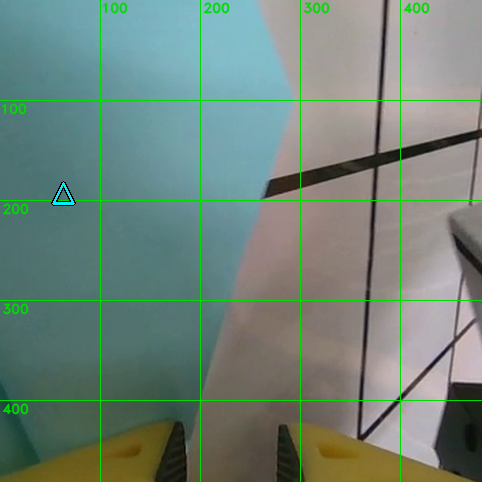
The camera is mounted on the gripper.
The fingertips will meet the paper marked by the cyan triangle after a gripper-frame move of 3 centimeters left, 4 centimeters up and 1 centimeter forward.
